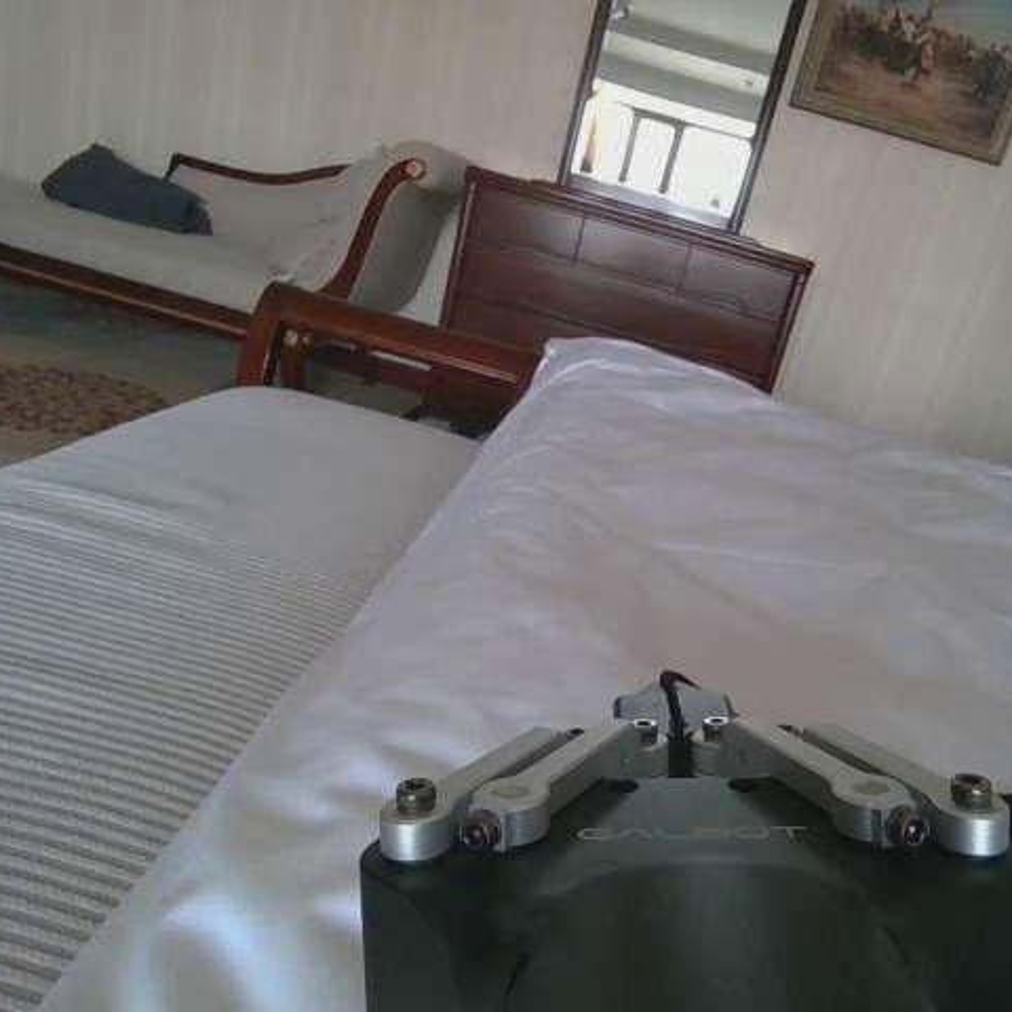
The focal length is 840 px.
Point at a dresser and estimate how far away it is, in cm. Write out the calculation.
Pixel: (555, 262)
Endpoints: (457, 244), (786, 336)
Apparent size = √((786 − 457)² + (336 − 244)²) = 342 px
Physical size ≈ 112.8 cm
Depth = focal length × physical size / apparent size = 840 × 112.8 / 342 = 277.1 cm
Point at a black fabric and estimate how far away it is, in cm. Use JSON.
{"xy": [91, 180], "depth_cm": 281.8}
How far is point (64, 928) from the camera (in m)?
0.39
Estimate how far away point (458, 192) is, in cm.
268.1
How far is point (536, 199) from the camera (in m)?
2.67
